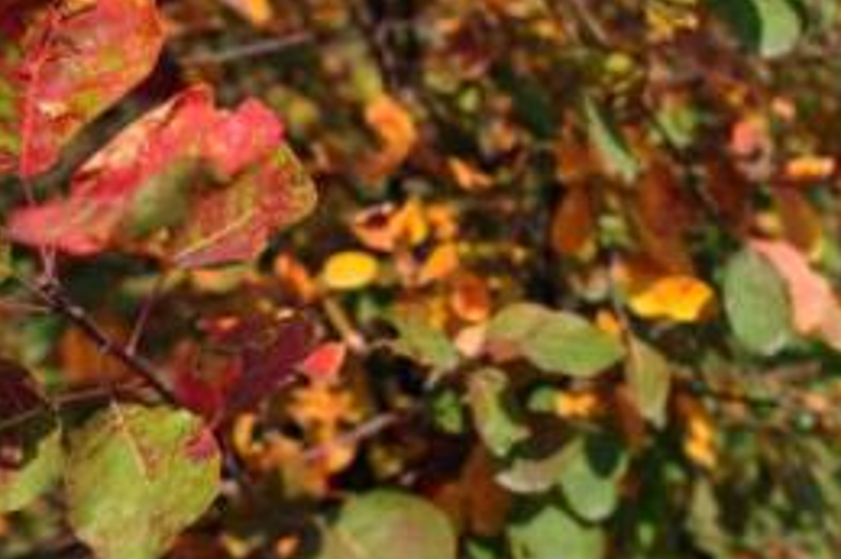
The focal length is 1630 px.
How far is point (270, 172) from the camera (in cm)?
31.8
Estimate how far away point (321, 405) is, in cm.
51.7
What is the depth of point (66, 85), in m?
0.316
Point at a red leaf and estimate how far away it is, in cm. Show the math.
Location: (179, 189)
Endpoints: (11, 227), (295, 163)
Span in the image = √((295 − 11)² + (227 − 163)²) = 291 px
Actual span ≈ 5.6 cm
Depth = focal length × actual span ÷ span in the image = 1630 × 5.6 ÷ 291 = 31.4 cm
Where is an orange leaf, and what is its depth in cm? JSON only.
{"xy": [807, 292], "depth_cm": 49.1}
